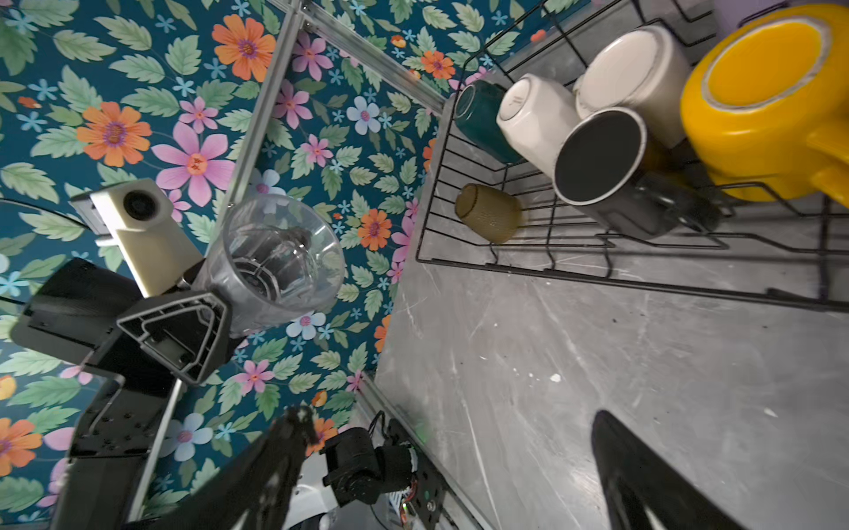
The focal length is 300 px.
> The dark green mug seen at 482,96 is on the left or the right of the end effector? Tell me briefly.
The answer is right.
> Specify the displacement of the fingertips to the yellow mug seen at 765,100, resolved along the gripper's left-right, up-down and forward-back axes. A rough figure will do. Tell me briefly.
Travel 7 inches to the right, 3 inches up and 5 inches forward.
> How much reach is still needed along the approach axis to get level with the dark green mug seen at 482,96? A rough figure will do. Tell me briefly.
About 15 inches, forward only.
> How far must the jaws travel forward to reach the level of the white mug seen at 537,118? A rough figure will do. Tell me briefly.
Approx. 11 inches.
